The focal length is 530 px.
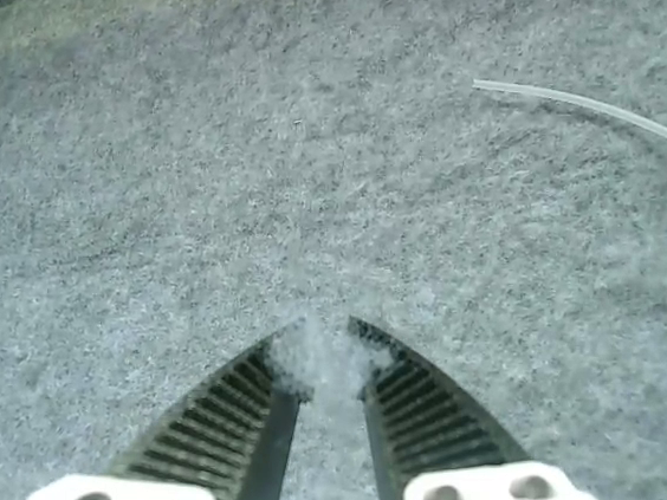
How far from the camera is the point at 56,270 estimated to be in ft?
0.767

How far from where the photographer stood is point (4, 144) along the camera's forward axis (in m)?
0.264

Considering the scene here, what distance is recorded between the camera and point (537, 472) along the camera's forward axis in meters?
0.079

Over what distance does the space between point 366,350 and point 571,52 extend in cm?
15.0

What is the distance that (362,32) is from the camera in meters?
0.226

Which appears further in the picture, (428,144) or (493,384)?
(428,144)

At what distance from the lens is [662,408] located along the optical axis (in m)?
0.159

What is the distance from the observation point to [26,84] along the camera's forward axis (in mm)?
272

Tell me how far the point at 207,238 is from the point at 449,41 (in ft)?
0.409

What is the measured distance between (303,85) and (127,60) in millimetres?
95

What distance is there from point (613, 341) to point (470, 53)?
0.387 feet

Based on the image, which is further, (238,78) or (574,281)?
(238,78)

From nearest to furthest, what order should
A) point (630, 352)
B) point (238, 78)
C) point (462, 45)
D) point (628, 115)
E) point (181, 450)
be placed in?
point (181, 450) < point (630, 352) < point (628, 115) < point (462, 45) < point (238, 78)

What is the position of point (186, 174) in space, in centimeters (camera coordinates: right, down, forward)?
(-6.3, -3.3, 22.9)

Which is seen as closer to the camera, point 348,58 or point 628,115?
point 628,115

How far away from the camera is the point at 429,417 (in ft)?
0.316

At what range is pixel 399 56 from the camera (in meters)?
0.218

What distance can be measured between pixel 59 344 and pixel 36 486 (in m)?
0.055

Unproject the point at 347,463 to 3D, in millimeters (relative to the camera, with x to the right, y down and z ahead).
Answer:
(5, 72, 178)

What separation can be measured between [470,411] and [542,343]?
0.295ft

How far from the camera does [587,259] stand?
0.580 feet

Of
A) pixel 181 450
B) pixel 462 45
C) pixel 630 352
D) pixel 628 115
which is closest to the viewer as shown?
pixel 181 450

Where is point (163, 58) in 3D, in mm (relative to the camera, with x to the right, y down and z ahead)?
(-80, -90, 252)
